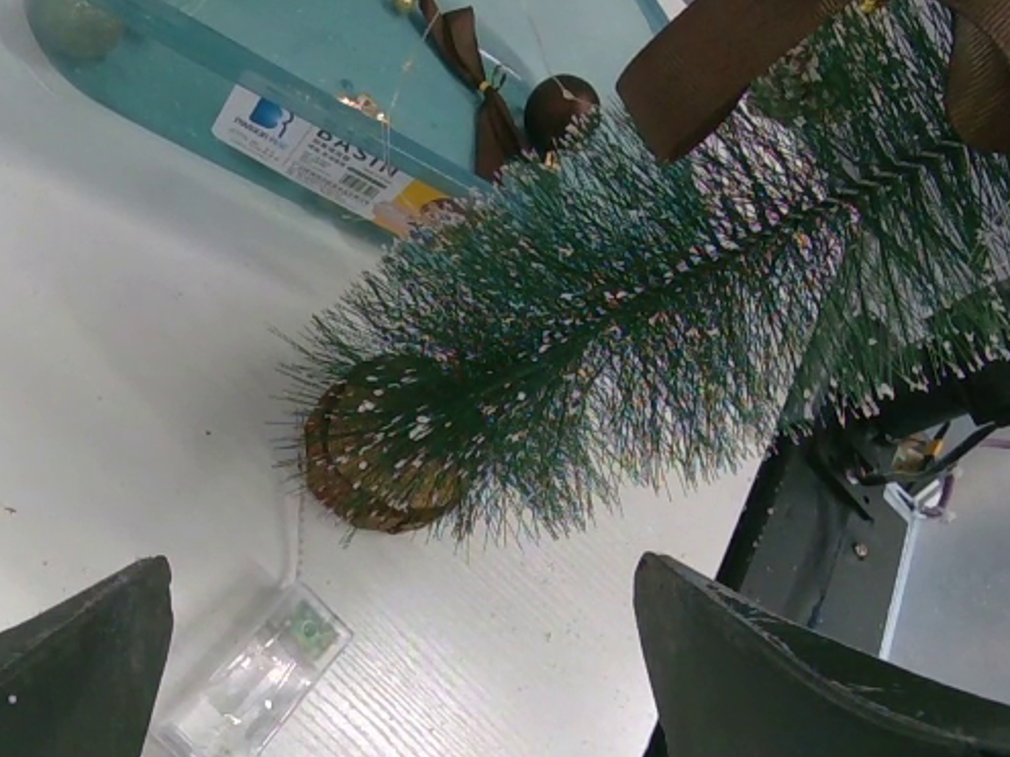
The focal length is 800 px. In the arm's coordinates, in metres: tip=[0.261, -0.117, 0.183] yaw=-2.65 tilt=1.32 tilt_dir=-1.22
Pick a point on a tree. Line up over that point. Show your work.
Tree: at (619, 321)
Spot straight below the gripper: (186, 692)
Offset right in the picture ≈ 0.082 m
Offset up in the picture ≈ 0.093 m
Picture right, in the arm's axes = (cos(yaw), sin(yaw)) = (cos(-2.65), sin(-2.65)) = (-0.882, -0.472)
Picture up, in the arm's axes = (-sin(yaw), cos(yaw)) = (0.472, -0.882)
Move = offset right · picture right + offset up · picture up = 0.082 · (-0.882, -0.472) + 0.093 · (0.472, -0.882) = (-0.028, -0.121) m
New position = tip + move = (0.261, -0.117) + (-0.028, -0.121) = (0.233, -0.238) m
Length of the move = √((-0.028)² + (-0.121)²) = 0.124 m
Lined up before moving (within 0.02 m)? 0.124 ≥ 0.02, so no
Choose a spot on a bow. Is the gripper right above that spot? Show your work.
Bow: at (692, 74)
Spot straight below the gripper: (186, 692)
Offset right in the picture ≈ 0.036 m
Offset up in the picture ≈ 0.092 m
Picture right, in the arm's axes = (cos(yaw), sin(yaw)) = (cos(-2.65), sin(-2.65)) = (-0.882, -0.472)
Picture up, in the arm's axes = (-sin(yaw), cos(yaw)) = (0.472, -0.882)
Move = offset right · picture right + offset up · picture up = 0.036 · (-0.882, -0.472) + 0.092 · (0.472, -0.882) = (0.012, -0.098) m
New position = tip + move = (0.261, -0.117) + (0.012, -0.098) = (0.273, -0.215) m
Length of the move = √(0.012² + (-0.098)²) = 0.099 m
Lined up (within 0.02 m)? 0.099 ≥ 0.02, so no
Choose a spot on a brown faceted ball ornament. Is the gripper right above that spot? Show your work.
Brown faceted ball ornament: at (560, 101)
Spot straight below the gripper: (186, 692)
Offset right in the picture ≈ 0.180 m
Offset up in the picture ≈ 0.357 m
Picture right, in the arm's axes = (cos(yaw), sin(yaw)) = (cos(-2.65), sin(-2.65)) = (-0.882, -0.472)
Picture up, in the arm's axes = (-sin(yaw), cos(yaw)) = (0.472, -0.882)
Move = offset right · picture right + offset up · picture up = 0.180 · (-0.882, -0.472) + 0.357 · (0.472, -0.882) = (0.010, -0.400) m
New position = tip + move = (0.261, -0.117) + (0.010, -0.400) = (0.271, -0.517) m
Length of the move = √(0.010² + (-0.400)²) = 0.400 m
Lined up (within 0.02 m)? 0.400 ≥ 0.02, so no
